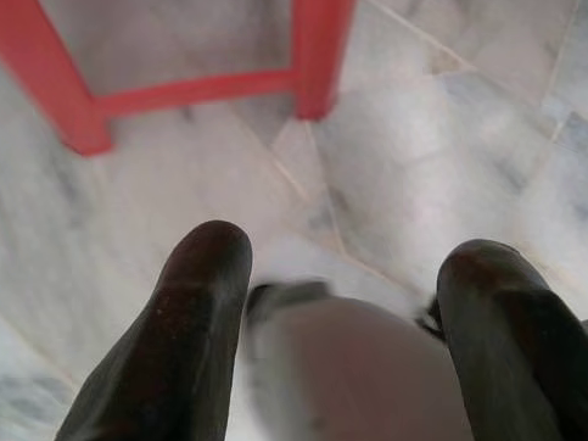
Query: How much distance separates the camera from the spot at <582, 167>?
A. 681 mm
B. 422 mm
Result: A
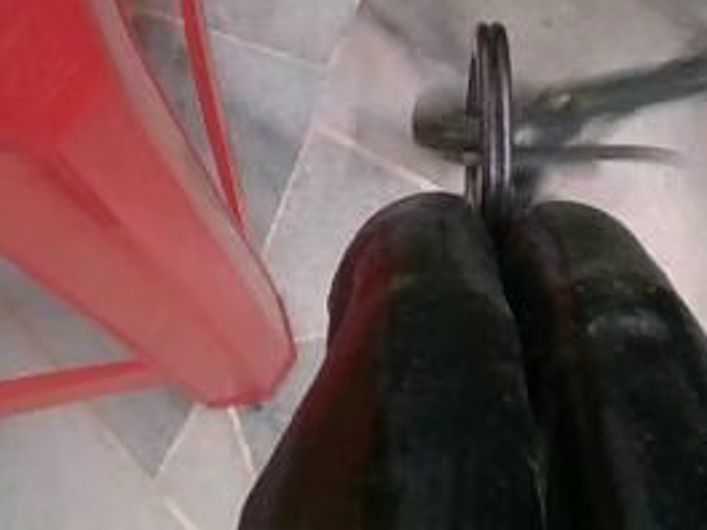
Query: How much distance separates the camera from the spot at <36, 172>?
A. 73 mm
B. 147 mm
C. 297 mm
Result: C
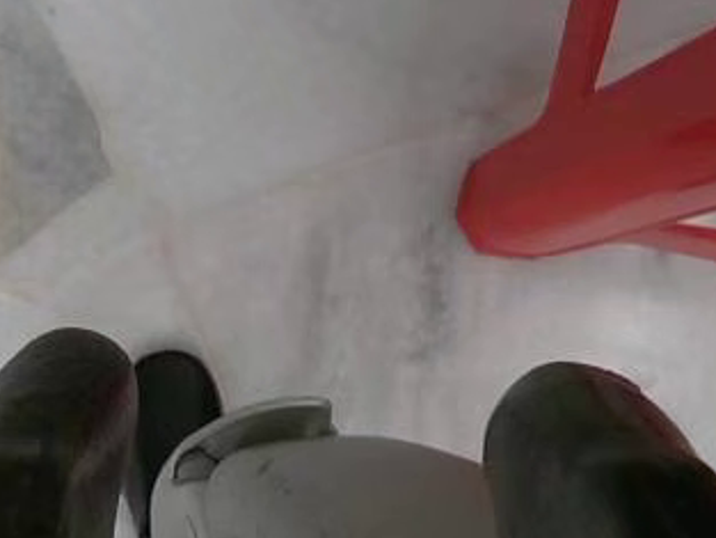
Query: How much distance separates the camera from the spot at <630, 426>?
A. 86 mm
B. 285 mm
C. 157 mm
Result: A
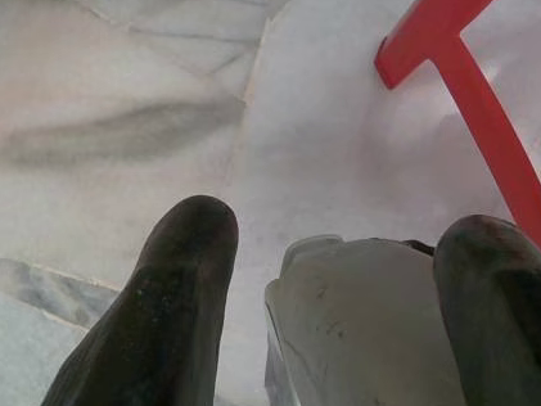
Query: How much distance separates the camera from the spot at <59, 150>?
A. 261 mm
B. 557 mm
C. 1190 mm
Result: B
